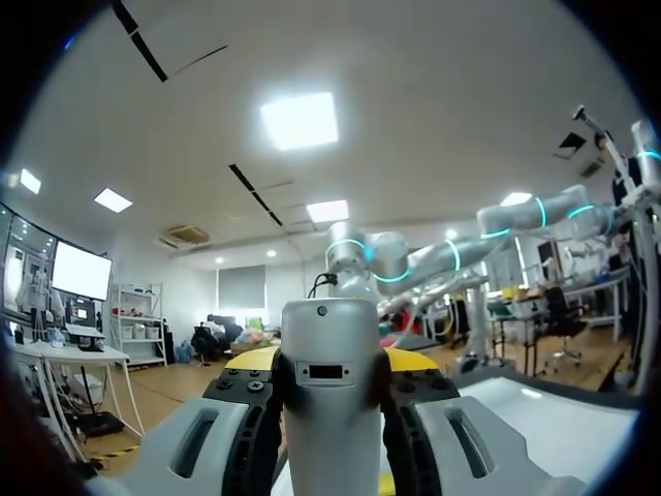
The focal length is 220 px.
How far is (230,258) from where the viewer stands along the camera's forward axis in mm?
4668

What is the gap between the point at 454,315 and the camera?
12.382ft

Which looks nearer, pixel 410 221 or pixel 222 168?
pixel 222 168

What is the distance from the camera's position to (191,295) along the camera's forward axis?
4528 mm

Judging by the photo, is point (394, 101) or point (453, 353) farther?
point (453, 353)

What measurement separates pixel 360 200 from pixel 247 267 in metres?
3.273

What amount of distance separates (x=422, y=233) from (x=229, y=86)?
432.7 cm

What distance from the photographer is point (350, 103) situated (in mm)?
1543

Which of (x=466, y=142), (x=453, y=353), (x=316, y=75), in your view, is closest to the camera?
(x=316, y=75)

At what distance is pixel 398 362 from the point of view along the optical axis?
8.3 cm

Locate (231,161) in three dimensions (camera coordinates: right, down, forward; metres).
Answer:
(-1.124, -1.018, 2.020)

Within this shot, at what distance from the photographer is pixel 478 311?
1.891m

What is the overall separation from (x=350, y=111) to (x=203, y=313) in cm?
544.1

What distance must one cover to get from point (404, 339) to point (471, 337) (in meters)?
0.792

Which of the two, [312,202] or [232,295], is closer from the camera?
[312,202]

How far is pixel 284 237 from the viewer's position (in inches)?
162.80

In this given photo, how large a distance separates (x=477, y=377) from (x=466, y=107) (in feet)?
7.258

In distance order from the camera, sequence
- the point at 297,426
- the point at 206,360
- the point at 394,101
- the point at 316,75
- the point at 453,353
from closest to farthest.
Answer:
1. the point at 297,426
2. the point at 316,75
3. the point at 394,101
4. the point at 453,353
5. the point at 206,360

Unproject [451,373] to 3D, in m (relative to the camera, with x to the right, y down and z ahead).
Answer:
(1.279, 1.298, 1.910)

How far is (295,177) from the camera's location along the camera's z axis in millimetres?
2501

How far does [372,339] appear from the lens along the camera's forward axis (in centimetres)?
9.2

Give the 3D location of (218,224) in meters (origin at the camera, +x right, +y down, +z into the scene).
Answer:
(-2.018, -0.534, 3.359)

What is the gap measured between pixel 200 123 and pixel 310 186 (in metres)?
1.609
